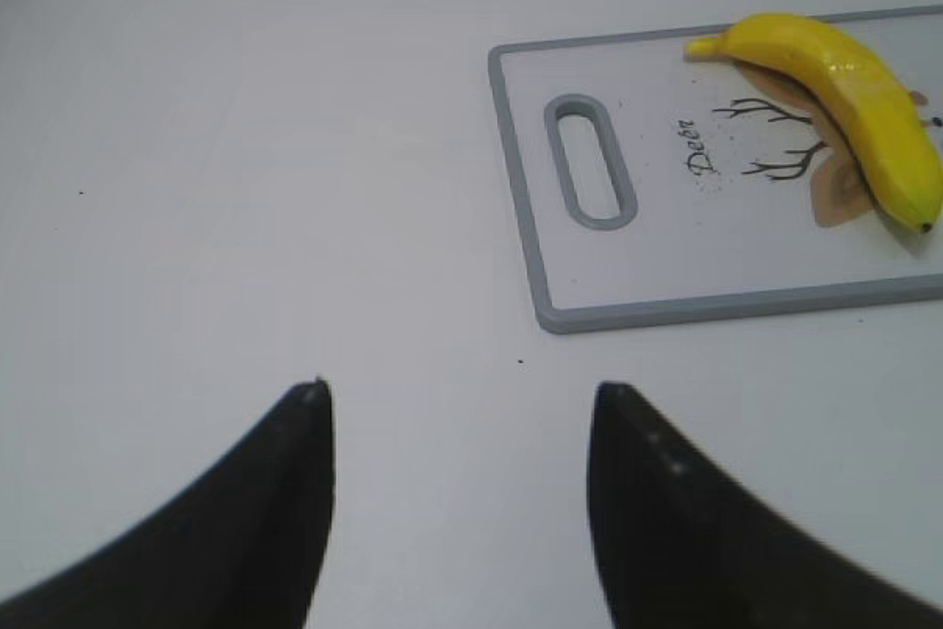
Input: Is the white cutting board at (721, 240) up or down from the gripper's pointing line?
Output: Down
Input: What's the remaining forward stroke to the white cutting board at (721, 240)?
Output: 28.9 cm
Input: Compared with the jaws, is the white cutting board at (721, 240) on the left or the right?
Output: Right
